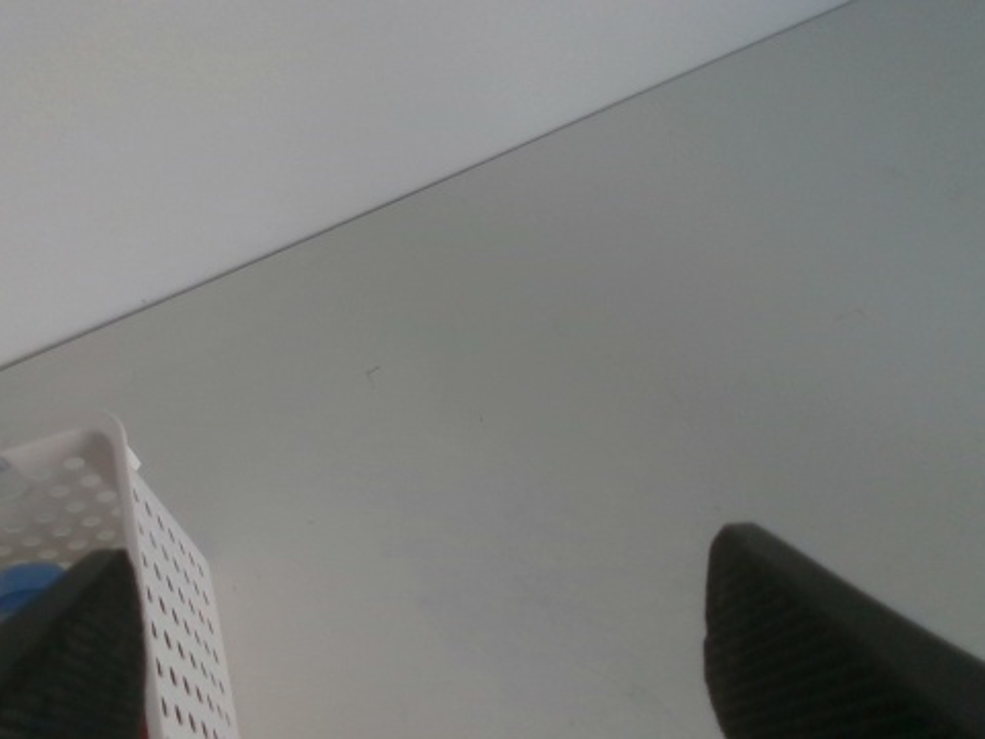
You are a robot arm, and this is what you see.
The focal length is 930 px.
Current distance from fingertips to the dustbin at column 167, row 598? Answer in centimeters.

I estimate 28.6 centimeters.

